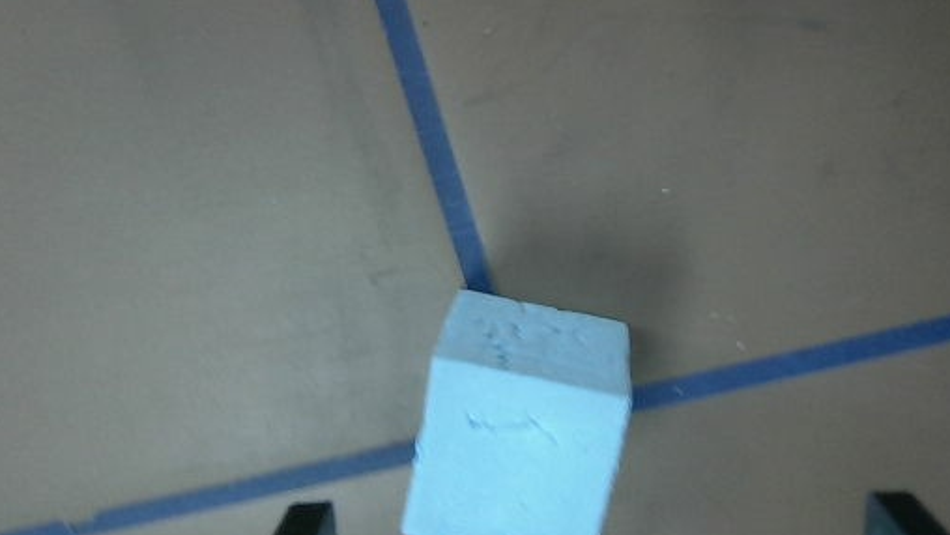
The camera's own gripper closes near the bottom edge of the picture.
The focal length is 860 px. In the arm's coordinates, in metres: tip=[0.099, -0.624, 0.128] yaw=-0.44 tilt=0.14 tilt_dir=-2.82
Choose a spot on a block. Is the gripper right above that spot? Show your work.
Block: at (530, 382)
Spot straight below the gripper: (609, 304)
Offset right in the picture ≈ -0.022 m
Offset up in the picture ≈ -0.008 m
Picture right, in the arm's axes = (cos(yaw), sin(yaw)) = (cos(-0.44), sin(-0.44)) = (0.905, -0.426)
Picture up, in the arm's axes = (-sin(yaw), cos(yaw)) = (0.426, 0.905)
Move = offset right × picture right + offset up × picture up = -0.022 × (0.905, -0.426) + (-0.008) × (0.426, 0.905) = (-0.023, 0.002) m
Goal = tip + move = (0.099, -0.624) + (-0.023, 0.002) = (0.076, -0.622) m
Distance to move = √((-0.023)² + 0.002²) = 0.023 m
Lined up (within 0.02 m)? 0.023 ≥ 0.02, so no
